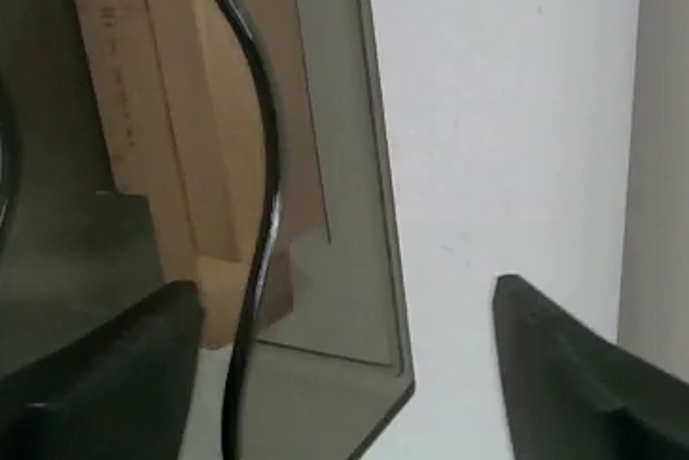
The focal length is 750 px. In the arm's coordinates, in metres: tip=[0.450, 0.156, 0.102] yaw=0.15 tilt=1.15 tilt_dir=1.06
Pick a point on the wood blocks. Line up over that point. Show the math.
Wood blocks: pixel (190, 59)
Where the gripper would land: (202, 274)
Offset right in the image ≈ -0.008 m
Offset up in the image ≈ 0.049 m
Image right, in the arm's axes = (cos(yaw), sin(yaw)) = (cos(0.15), sin(0.15)) = (0.989, 0.149)
Image up, in the arm's axes = (-sin(yaw), cos(yaw)) = (-0.149, 0.989)
Move = offset right * image right + offset up * image up = -0.008 * (0.989, 0.149) + 0.049 * (-0.149, 0.989) = (-0.015, 0.047) m
Goal = tip + move = (0.450, 0.156) + (-0.015, 0.047) = (0.435, 0.203) m
Length of the move = sqrt((-0.015)^2 + 0.047^2) = 0.049 m
Lined up before moving (within 0.02 m)? 0.049 >= 0.02, so no
